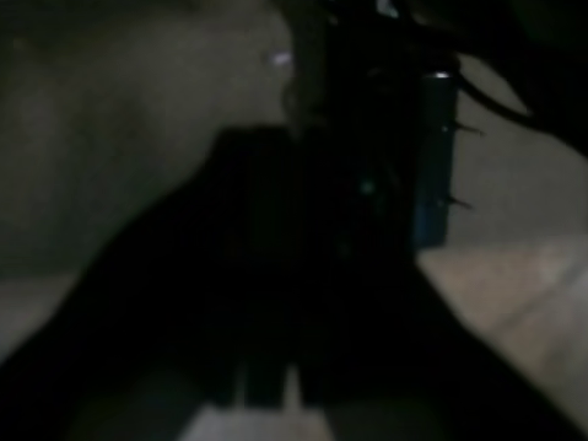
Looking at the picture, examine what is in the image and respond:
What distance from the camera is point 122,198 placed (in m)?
0.681

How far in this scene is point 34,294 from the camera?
0.724m

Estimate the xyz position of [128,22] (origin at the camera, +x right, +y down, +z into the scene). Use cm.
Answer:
(-15.2, -18.0, 59.8)

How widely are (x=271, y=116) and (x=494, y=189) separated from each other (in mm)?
269

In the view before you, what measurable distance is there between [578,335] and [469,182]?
275 mm

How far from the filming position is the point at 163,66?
62.0cm

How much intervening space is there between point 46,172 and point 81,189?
0.039m

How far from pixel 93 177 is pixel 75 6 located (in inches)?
6.64

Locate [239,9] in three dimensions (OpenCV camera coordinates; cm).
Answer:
(-5.0, -19.3, 60.3)

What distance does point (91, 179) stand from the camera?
2.188 ft

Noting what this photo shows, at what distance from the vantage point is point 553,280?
0.817m

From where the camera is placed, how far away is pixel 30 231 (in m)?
0.686

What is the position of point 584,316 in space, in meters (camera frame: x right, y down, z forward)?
(0.357, 0.118, 0.846)

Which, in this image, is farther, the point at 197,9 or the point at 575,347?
the point at 575,347

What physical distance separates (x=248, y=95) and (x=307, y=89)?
0.188 feet

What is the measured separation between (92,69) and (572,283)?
60.3 cm

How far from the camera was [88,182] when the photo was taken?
66.8cm

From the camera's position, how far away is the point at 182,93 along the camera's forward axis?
0.635 metres

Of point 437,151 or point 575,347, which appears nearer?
point 437,151

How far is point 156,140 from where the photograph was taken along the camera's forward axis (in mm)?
654
